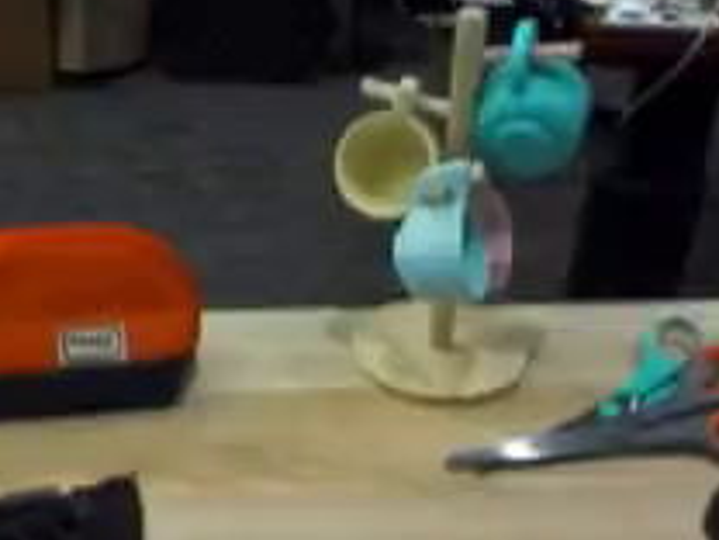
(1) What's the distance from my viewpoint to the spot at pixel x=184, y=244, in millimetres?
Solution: 2656 millimetres
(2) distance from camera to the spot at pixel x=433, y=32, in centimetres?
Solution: 362.3 centimetres
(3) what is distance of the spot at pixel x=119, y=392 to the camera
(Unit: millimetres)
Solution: 704 millimetres
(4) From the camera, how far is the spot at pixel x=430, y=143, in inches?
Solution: 27.5 inches
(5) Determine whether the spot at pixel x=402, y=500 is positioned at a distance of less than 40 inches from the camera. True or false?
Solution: true
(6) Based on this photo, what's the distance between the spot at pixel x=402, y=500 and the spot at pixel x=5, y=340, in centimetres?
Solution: 23.1 centimetres
